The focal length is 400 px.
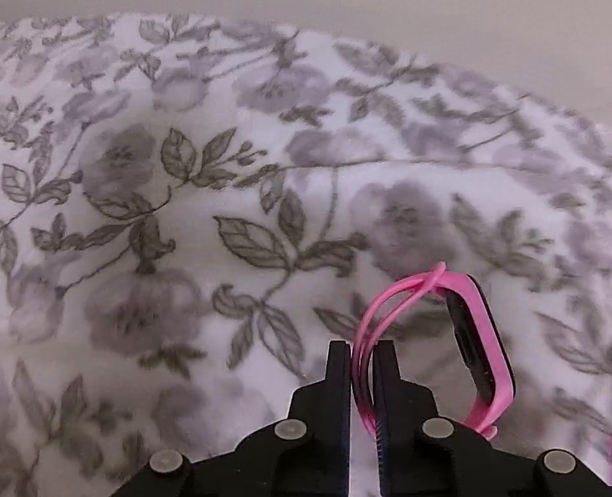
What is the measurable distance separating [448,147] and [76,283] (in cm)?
27.6

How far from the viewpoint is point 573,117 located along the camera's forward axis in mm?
305

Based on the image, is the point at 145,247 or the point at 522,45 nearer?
the point at 145,247

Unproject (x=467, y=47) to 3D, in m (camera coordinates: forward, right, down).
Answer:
(0.311, 0.144, -0.188)

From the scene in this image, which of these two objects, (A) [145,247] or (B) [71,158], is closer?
(A) [145,247]

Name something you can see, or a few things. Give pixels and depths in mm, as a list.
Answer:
- pink wristband watch (485, 357): 110 mm
- floral bed cover (100, 260): 229 mm

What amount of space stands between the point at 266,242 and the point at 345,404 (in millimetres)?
160

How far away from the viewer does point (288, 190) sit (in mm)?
253

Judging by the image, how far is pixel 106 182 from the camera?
0.26m

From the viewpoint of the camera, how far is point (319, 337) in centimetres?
21.4

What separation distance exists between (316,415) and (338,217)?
175mm

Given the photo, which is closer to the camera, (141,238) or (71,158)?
(141,238)

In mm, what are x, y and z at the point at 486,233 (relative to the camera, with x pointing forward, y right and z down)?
(244, 119, -10)

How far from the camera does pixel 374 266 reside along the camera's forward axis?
9.16 inches

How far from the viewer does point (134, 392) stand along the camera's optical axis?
0.20 meters

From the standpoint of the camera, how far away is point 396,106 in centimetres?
29.3

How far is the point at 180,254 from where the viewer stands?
23.3 centimetres

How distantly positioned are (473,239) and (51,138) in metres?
0.34
